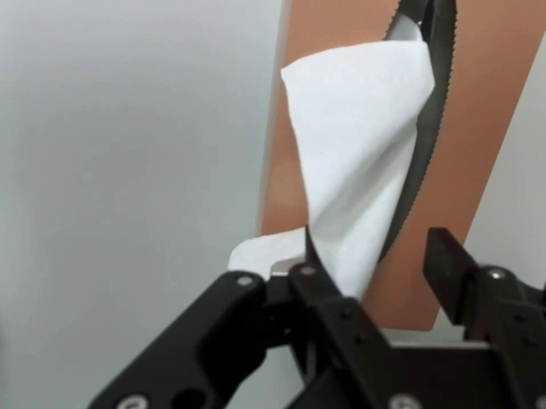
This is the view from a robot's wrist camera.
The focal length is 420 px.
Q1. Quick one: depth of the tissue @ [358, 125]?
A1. 16 cm.

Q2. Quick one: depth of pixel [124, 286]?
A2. 40 cm.

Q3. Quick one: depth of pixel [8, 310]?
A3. 41 cm.

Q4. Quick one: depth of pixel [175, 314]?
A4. 41 cm.

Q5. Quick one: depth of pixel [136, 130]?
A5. 33 cm.

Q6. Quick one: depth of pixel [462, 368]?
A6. 9 cm.

